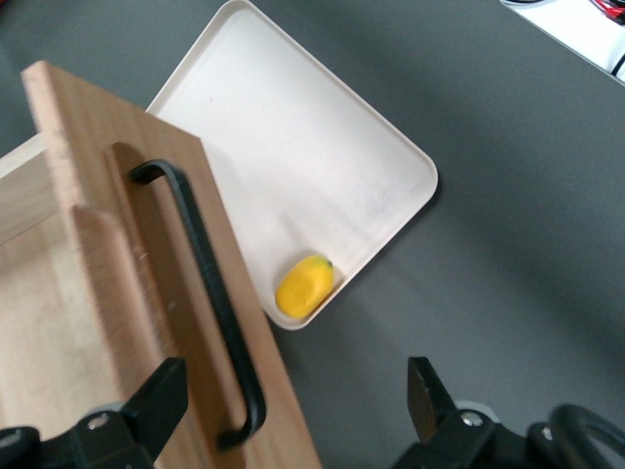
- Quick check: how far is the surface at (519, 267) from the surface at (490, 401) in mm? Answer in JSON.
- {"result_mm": 145}
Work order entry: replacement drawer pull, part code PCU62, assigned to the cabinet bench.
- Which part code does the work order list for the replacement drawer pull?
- The part code listed is PCU62.
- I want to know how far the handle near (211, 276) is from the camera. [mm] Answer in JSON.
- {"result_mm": 199}
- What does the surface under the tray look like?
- It is a plain, dark grey surface.
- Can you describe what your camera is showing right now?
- A wooden piece with a black bar attached stands on the left, partly covering a pale rectangular tray with rounded corners. A small yellow object that looks like a fruit sits near one corner of the tray. Dark gripper parts reach in along the bottom edge of the view.
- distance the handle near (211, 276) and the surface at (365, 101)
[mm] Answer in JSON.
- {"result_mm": 325}
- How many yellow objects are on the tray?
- Just one.
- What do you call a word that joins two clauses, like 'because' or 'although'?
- A conjunction.
